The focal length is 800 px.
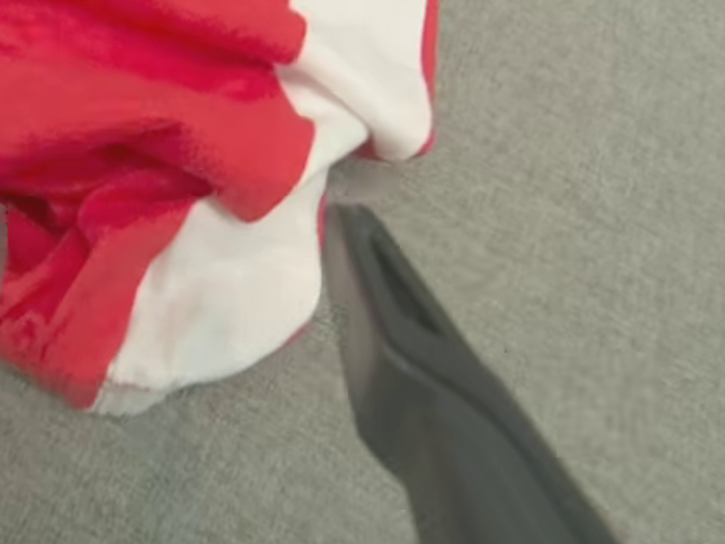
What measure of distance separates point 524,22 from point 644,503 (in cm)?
12.2

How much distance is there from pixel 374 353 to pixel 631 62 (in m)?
0.181

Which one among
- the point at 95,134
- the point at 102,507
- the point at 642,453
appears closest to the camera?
the point at 95,134

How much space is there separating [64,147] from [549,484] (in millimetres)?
82

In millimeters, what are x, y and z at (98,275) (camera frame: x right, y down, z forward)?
(-42, 1, 124)

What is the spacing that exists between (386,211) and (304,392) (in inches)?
1.84

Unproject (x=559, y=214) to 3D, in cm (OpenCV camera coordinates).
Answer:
(4.5, -1.4, 20.6)

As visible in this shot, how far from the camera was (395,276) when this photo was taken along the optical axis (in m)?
0.094

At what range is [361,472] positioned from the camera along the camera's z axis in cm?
16.1

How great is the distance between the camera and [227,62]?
0.458ft

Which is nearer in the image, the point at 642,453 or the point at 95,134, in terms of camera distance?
the point at 95,134

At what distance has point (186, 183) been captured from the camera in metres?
0.132

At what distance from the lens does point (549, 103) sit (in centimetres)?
21.9

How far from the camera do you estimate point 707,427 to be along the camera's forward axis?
200mm

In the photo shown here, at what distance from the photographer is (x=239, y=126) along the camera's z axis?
0.127 m

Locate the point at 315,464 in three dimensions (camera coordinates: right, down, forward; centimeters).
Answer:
(-0.9, 3.6, 15.8)

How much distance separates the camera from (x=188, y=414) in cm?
15.0

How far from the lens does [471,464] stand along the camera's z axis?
7.7cm

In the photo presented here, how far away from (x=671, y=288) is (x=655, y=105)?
0.177 feet

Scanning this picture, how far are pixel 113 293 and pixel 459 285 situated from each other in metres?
0.085

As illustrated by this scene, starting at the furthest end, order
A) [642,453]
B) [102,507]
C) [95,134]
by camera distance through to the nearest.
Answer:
[642,453] → [102,507] → [95,134]

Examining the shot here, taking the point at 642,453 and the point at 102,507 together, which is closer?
the point at 102,507
